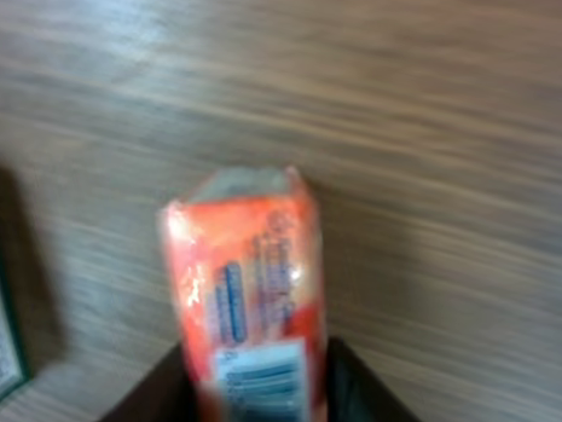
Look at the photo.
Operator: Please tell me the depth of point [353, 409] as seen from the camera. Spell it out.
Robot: Seven centimetres
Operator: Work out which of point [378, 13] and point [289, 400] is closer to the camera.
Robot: Point [289, 400]
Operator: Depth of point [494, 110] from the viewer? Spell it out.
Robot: Ten centimetres
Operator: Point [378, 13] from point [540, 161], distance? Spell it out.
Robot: Six centimetres
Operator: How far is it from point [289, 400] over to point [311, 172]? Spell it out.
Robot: Six centimetres
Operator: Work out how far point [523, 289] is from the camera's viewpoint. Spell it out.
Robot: Eleven centimetres
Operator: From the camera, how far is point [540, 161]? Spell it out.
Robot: Ten centimetres
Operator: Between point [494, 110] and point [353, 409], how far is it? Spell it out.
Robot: Eight centimetres
